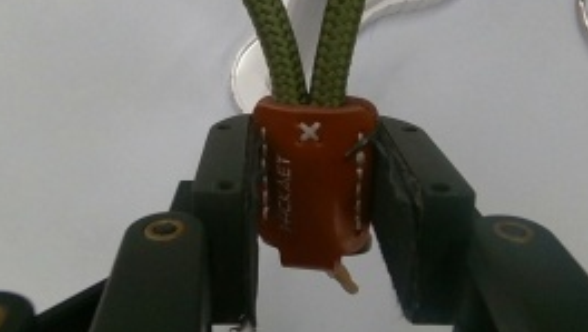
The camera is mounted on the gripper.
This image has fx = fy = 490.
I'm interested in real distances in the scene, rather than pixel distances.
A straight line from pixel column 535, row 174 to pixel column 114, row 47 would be 253 mm long.
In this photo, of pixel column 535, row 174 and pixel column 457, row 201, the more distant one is pixel column 535, row 174.
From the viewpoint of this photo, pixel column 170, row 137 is 260 mm away.
